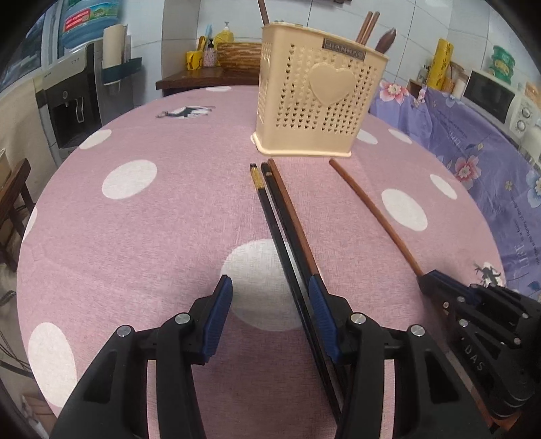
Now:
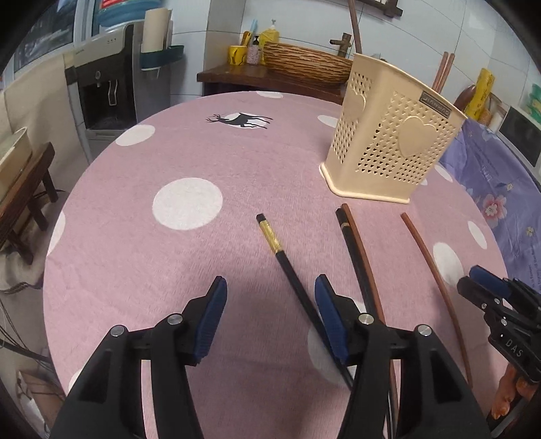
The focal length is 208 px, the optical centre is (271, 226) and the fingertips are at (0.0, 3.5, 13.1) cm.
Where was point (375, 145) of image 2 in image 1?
[289, 98]
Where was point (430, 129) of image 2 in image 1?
[345, 73]
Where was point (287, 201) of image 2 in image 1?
[213, 165]
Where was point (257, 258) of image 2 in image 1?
[178, 209]
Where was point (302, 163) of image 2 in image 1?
[235, 136]
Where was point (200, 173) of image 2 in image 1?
[144, 157]
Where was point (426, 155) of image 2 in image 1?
[351, 102]
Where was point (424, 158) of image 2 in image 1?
[350, 105]
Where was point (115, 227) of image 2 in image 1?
[73, 208]
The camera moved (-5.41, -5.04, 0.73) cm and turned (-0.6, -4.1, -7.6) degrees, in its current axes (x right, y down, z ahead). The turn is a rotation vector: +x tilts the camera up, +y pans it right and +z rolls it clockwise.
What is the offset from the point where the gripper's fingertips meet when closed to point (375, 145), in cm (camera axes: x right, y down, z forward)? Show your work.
In image 1: (289, 98)
Lens distortion: too large to triangulate
Estimated depth ≈ 17.5 cm
Right of the camera ≈ 10.3 cm
Down from the camera ≈ -8.0 cm
From the fingertips = (right, down, depth) − fingertips = (10.3, -8.0, 17.5) − (0.0, 3.5, 13.1) = (10.3, -11.5, 4.4) cm
Between the fingers? no
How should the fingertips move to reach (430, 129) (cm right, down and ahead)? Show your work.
In image 1: (345, 73)
Lens distortion: too large to triangulate
Estimated depth ≈ 15.0 cm
Right of the camera ≈ 16.6 cm
Down from the camera ≈ -10.2 cm
From the fingertips = (right, down, depth) − fingertips = (16.6, -10.2, 15.0) − (0.0, 3.5, 13.1) = (16.6, -13.7, 1.9) cm
Between the fingers? no
